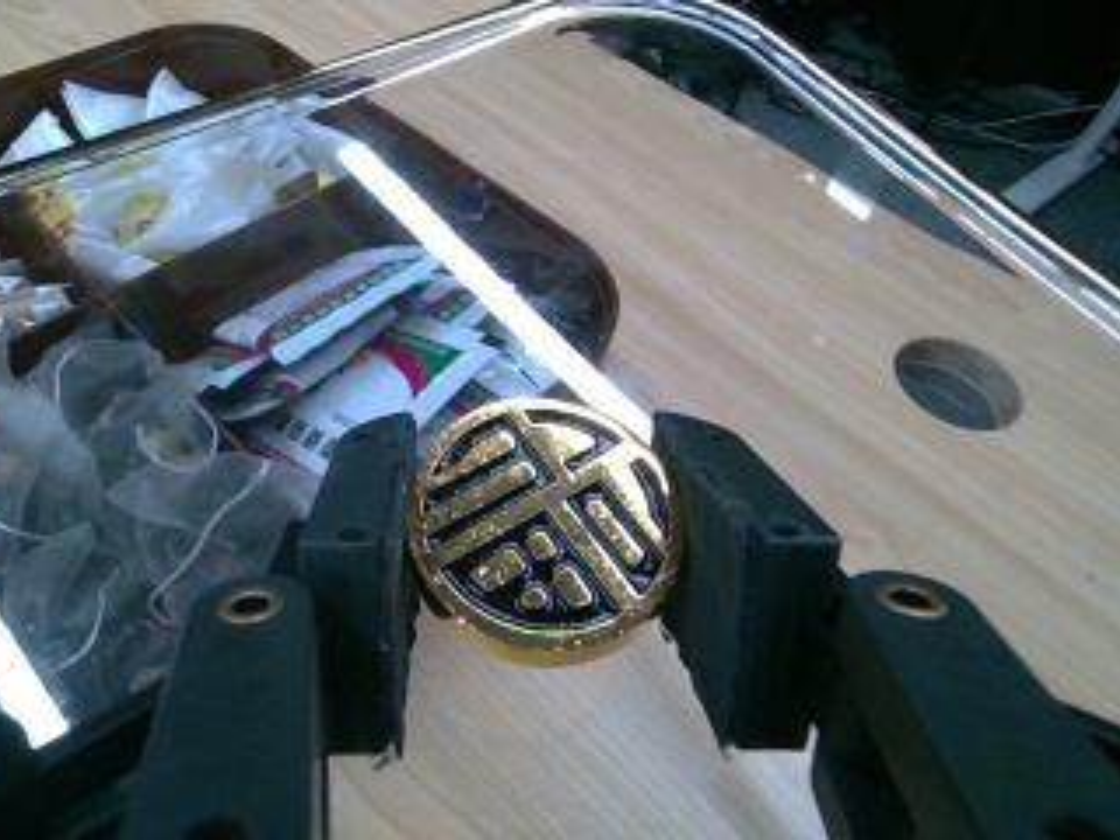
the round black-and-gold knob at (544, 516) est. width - 3.3cm.
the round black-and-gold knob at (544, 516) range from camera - 9.0cm.
